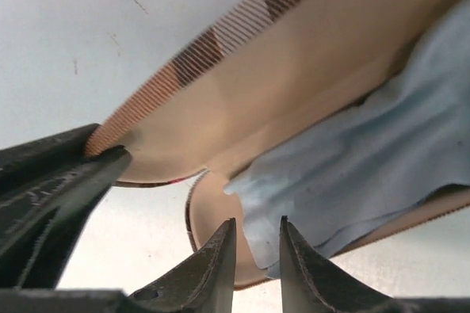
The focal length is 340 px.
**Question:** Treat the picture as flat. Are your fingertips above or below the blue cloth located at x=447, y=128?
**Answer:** below

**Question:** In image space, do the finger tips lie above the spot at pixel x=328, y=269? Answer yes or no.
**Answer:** yes

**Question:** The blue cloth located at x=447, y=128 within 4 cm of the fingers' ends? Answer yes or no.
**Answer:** no

